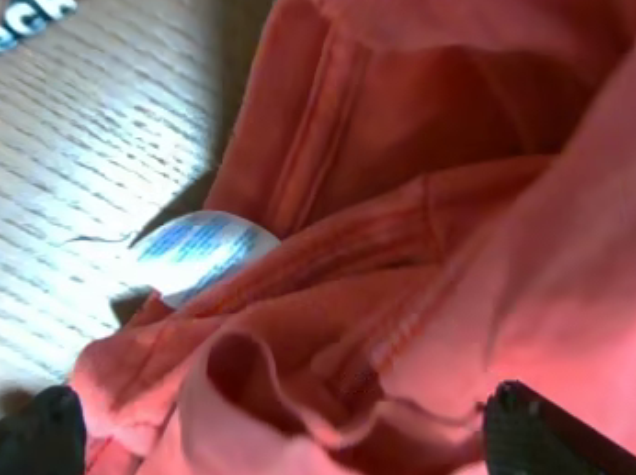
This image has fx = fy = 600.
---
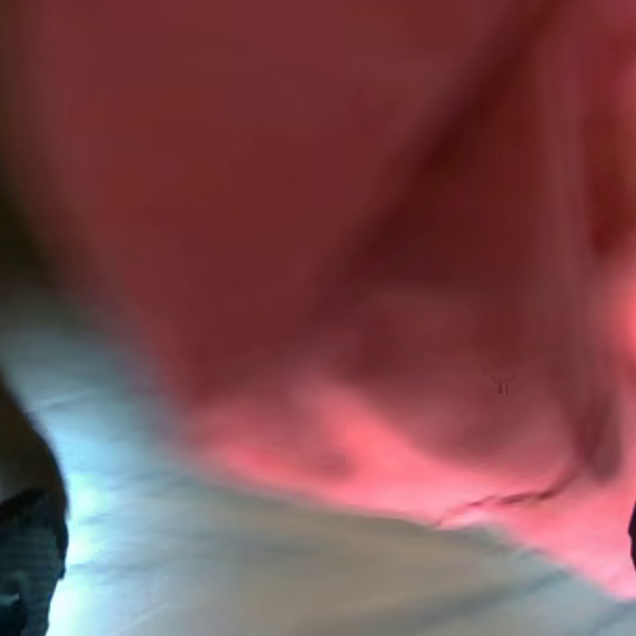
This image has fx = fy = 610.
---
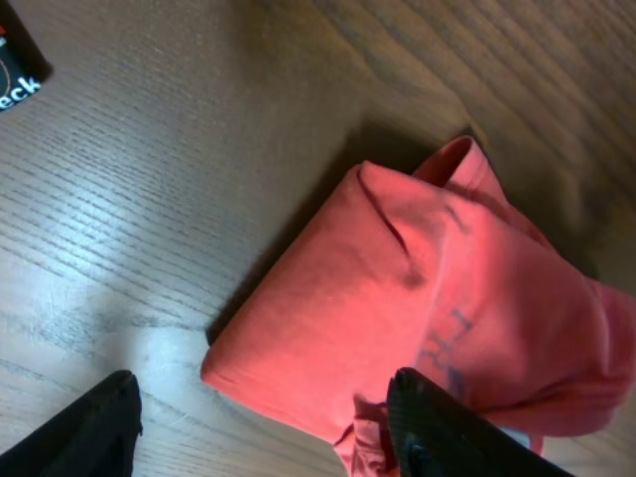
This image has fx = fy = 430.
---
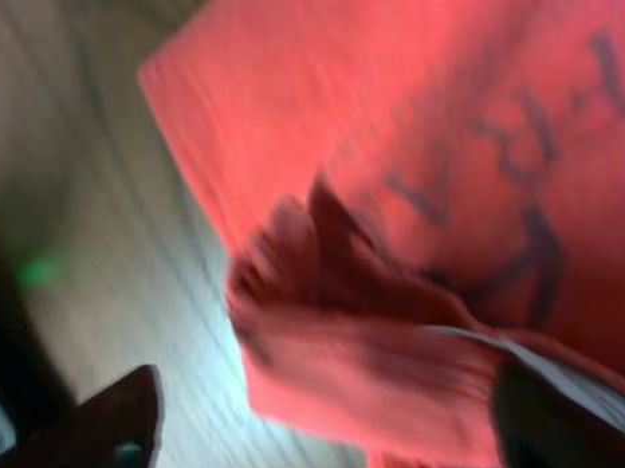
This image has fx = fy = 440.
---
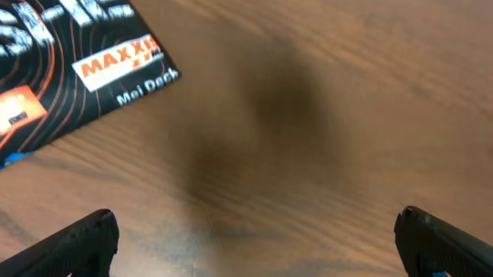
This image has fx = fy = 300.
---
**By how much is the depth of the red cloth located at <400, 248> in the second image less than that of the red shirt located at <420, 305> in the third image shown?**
12.3 centimeters.

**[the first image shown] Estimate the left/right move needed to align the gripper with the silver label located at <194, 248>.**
Left 2.2 centimeters.

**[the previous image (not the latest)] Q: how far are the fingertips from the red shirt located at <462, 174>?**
Roughly 9.8 centimeters.

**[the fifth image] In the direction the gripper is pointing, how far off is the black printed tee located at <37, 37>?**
Roughly 17.9 centimeters.

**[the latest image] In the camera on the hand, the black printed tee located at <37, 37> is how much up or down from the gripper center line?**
Up 2.5 centimeters.

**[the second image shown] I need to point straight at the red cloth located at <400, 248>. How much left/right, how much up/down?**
Right 1.0 centimeters, then up 3.3 centimeters.

